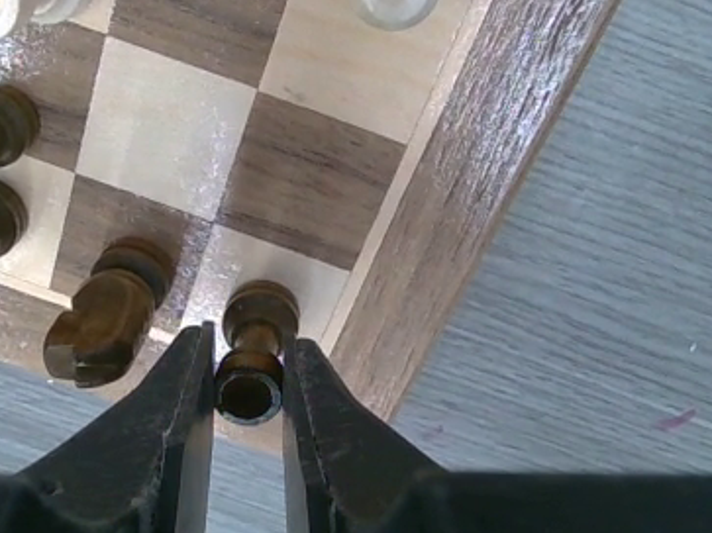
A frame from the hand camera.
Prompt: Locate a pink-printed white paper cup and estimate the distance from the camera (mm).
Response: not in frame

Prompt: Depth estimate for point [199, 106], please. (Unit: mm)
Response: 146

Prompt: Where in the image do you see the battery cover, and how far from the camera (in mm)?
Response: no battery cover in this image

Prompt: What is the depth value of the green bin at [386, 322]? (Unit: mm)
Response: green bin not found

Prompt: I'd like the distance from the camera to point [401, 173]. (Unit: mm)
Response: 152

